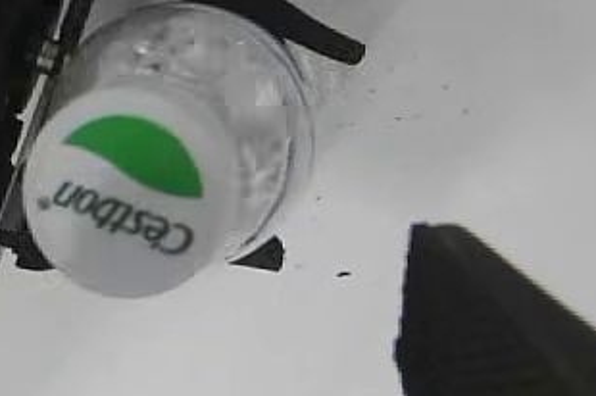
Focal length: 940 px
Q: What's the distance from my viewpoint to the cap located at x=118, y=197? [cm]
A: Approx. 13.6 centimeters.
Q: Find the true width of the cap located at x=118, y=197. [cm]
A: Approx. 3.1 centimeters.
